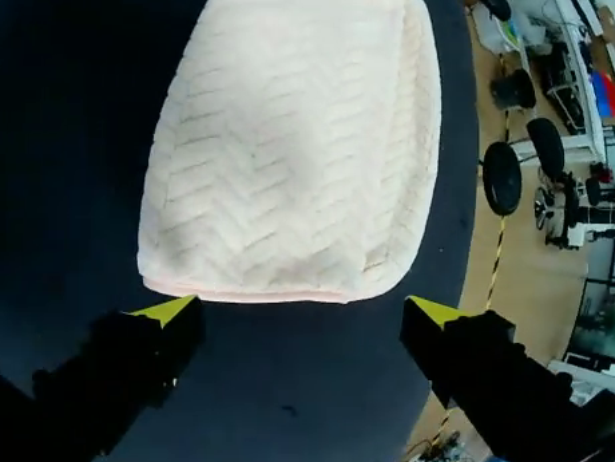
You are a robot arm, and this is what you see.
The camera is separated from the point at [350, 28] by 20 centimeters.
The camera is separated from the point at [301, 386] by 24 centimeters.
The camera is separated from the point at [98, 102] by 16 centimeters.
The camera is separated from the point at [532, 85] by 112 centimeters.
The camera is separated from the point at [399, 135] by 24 centimeters.
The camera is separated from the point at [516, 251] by 154 centimeters.
